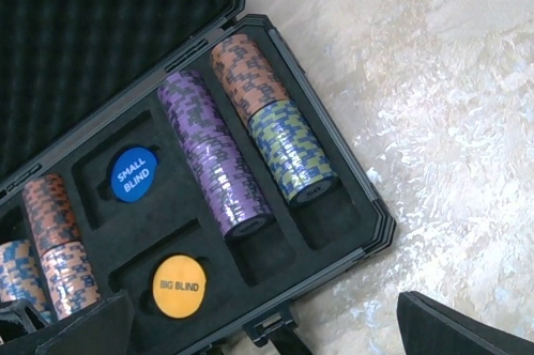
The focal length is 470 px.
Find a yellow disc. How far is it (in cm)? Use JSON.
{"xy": [179, 280], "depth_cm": 36.3}
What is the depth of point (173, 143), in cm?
36.8
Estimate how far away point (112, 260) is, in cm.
36.8
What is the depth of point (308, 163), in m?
0.31
